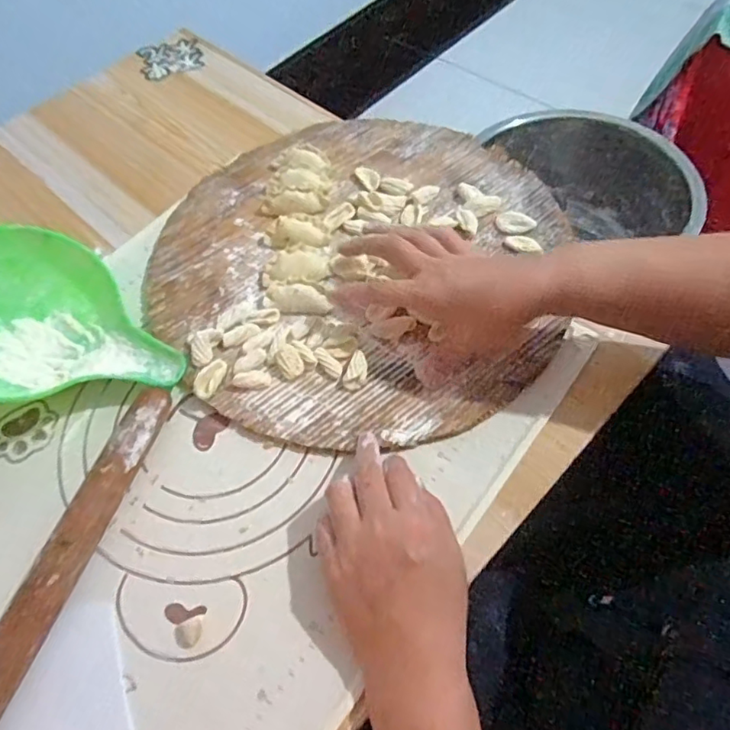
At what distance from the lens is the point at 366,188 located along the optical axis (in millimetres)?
542

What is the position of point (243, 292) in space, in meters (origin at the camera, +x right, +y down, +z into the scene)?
(-0.103, -0.062, 0.489)

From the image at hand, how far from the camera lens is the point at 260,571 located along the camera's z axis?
0.380m

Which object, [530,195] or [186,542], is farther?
[530,195]

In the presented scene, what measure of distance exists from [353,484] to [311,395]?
9.5cm

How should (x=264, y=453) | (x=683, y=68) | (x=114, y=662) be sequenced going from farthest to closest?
(x=683, y=68) → (x=264, y=453) → (x=114, y=662)

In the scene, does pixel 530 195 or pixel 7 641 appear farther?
pixel 530 195

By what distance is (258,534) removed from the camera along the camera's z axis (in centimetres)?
39.5

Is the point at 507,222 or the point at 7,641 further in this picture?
the point at 507,222

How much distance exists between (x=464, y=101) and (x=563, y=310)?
143.2 cm

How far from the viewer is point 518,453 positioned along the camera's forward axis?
41.5 cm

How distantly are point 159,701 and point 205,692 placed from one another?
0.029m

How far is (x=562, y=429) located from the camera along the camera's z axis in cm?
42.0

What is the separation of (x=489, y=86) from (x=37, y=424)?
1493 millimetres

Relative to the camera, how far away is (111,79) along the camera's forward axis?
0.686 m

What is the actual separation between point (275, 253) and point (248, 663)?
0.311 m

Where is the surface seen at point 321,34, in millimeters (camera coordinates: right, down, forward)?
(-120, -901, 1574)

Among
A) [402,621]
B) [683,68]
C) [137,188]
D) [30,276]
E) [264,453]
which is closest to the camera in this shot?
[402,621]

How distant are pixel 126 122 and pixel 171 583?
0.511 metres

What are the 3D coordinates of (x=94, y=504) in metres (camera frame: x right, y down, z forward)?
(-0.181, 0.093, 0.385)

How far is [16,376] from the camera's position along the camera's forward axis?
0.456 meters

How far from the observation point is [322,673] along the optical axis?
34.8 cm

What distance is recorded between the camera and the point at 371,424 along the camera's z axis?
1.381 ft
